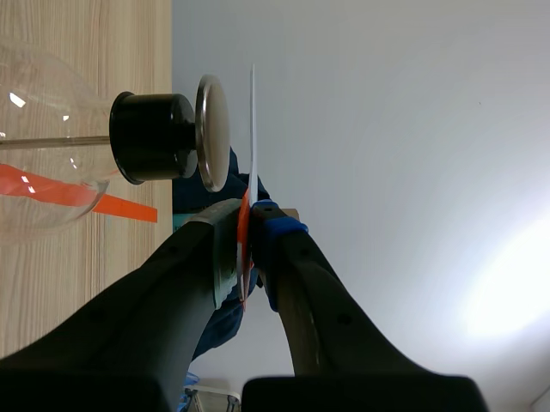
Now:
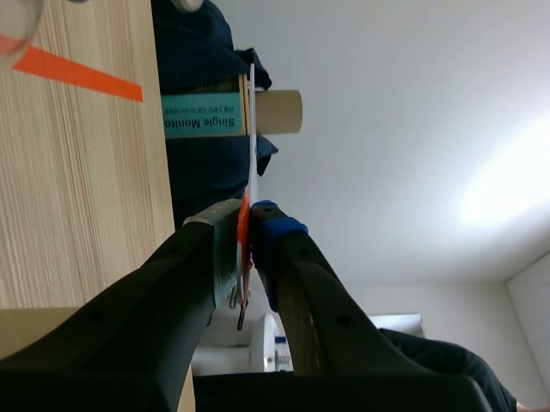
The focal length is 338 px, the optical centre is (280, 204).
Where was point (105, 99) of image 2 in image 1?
[126, 223]
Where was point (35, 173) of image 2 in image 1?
[61, 292]
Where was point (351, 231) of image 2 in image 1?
hidden
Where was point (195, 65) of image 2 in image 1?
[204, 189]
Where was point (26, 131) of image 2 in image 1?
[61, 255]
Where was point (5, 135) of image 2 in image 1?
[45, 259]
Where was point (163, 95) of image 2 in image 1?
[174, 214]
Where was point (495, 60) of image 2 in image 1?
[472, 179]
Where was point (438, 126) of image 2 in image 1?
[430, 236]
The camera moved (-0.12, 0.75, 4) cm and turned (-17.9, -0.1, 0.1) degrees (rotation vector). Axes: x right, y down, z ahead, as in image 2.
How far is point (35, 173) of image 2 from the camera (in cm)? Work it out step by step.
Same point in image 1: (61, 292)
Lens distortion: small
Corrected for the turn = (61, 292) rotated by (17.9, 0.1, -0.1) degrees = (69, 185)
Shift in x = 69 - 35 = 34 px
Pixels from centre = 69 - 280 = -211 px
Depth = (focal length * move right - pixels from centre * move ahead) / shift = (338 * (-0.12) - (-211) * 4) / 34 = (-40.56 - (-844)) / 34 = 803.44 / 34 = 23.6 cm
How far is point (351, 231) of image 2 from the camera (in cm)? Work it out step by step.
Same point in image 1: hidden, so can't triangulate
Depth by eye ≈ 170.0 cm
